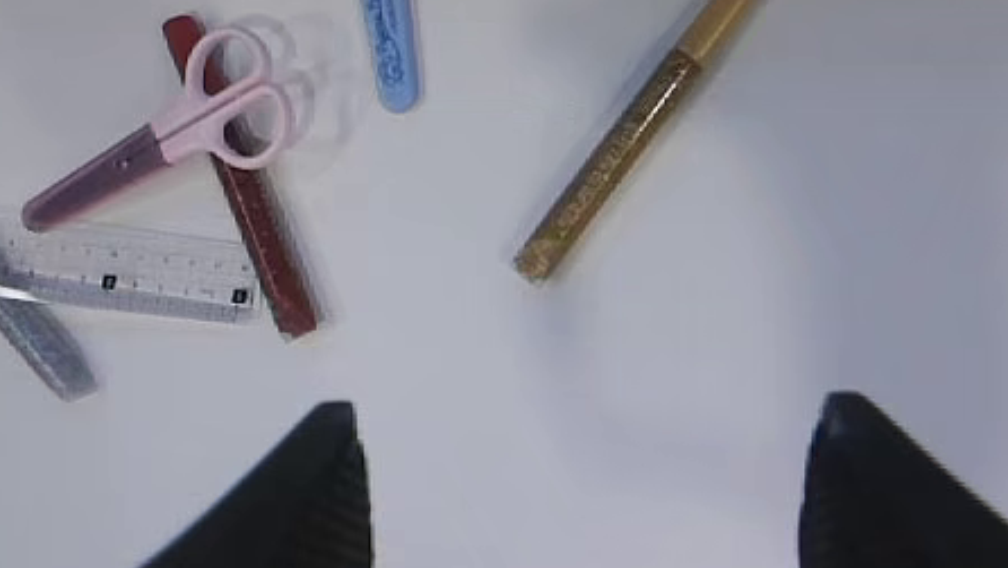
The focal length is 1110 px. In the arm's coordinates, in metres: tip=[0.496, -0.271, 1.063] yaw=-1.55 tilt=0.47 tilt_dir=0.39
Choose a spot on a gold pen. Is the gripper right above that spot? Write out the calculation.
Gold pen: pixel (683, 69)
Going straight down, the gripper lands at: (705, 276)
Gap right in the picture ≈ -0.007 m
Gap up in the picture ≈ 0.073 m
Picture right, in the arm's axes = (cos(yaw), sin(yaw)) = (cos(-1.55), sin(-1.55)) = (0.021, -1.000)
Picture up, in the arm's axes = (-sin(yaw), cos(yaw)) = (1.000, 0.021)
Move = gap right × picture right + gap up × picture up = -0.007 × (0.021, -1.000) + 0.073 × (1.000, 0.021) = (0.073, 0.009) m
Target = tip + move = (0.496, -0.271) + (0.073, 0.009) = (0.569, -0.262) m
Distance to move = √(0.073² + 0.009²) = 0.074 m
Lined up (within 0.02 m)? 0.074 ≥ 0.02, so no
